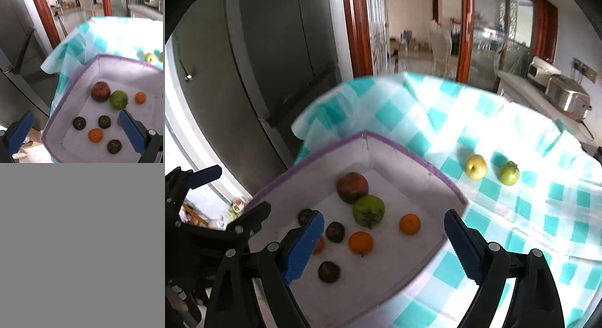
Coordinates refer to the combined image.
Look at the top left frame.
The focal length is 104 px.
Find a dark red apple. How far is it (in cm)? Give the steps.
Pixel: (100, 91)
Opposite edges: (95, 101), (105, 82)
Span in the image = √((105 − 95)² + (101 − 82)²) = 21 px
Actual span ≈ 6.5 cm
Depth = focal length × actual span ÷ span in the image = 104 × 6.5 ÷ 21 = 32.2 cm
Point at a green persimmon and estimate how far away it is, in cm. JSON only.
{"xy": [118, 100], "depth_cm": 27.2}
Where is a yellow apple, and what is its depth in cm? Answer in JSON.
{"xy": [149, 57], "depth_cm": 36.3}
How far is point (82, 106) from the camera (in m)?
0.323
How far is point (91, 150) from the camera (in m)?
0.242
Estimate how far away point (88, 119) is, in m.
0.304
